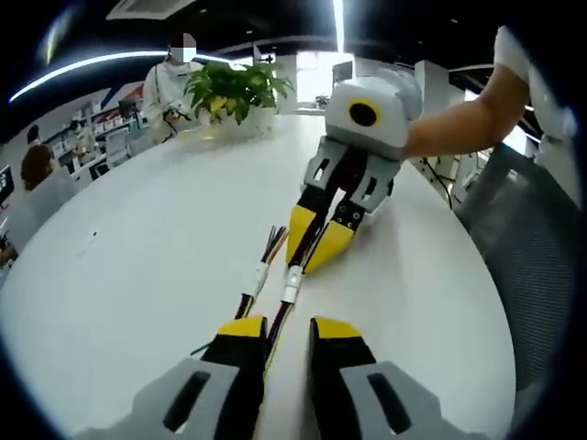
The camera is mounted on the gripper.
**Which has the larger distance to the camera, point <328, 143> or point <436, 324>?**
point <328, 143>

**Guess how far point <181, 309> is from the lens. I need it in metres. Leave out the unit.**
0.130

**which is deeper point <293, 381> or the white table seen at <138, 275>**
white table seen at <138, 275>

